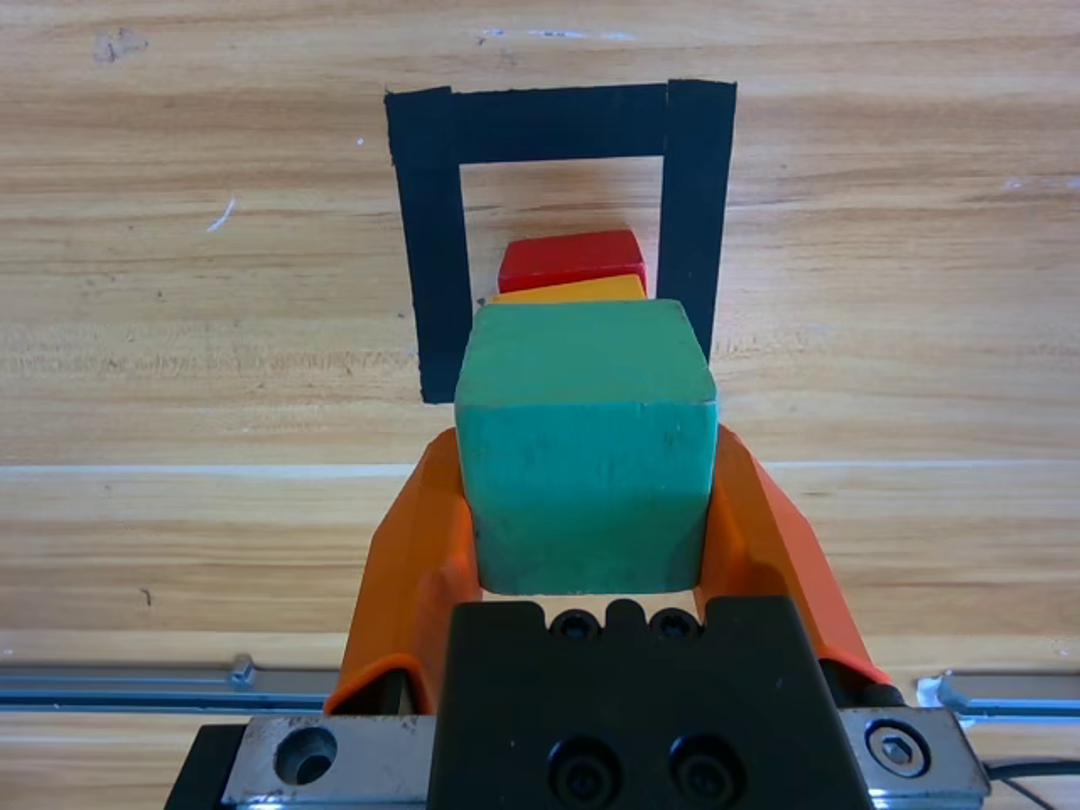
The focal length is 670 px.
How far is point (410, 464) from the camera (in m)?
0.257
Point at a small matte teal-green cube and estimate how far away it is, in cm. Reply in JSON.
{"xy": [586, 409], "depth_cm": 10.3}
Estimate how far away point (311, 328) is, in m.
0.231
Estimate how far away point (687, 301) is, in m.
0.221
